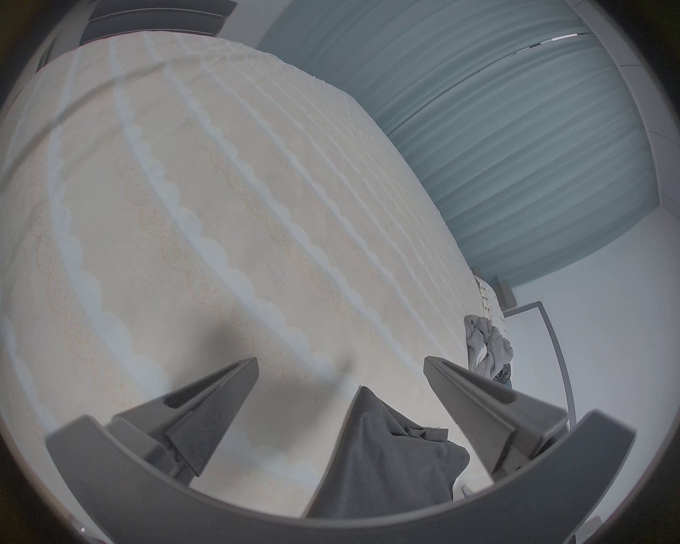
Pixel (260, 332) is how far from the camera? About 11.3 centimetres.
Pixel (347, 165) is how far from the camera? About 30.6 centimetres.
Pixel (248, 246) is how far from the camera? About 12.9 centimetres.
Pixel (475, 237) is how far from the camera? About 125.0 centimetres.
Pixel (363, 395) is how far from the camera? About 14.2 centimetres.
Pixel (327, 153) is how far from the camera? About 27.2 centimetres.
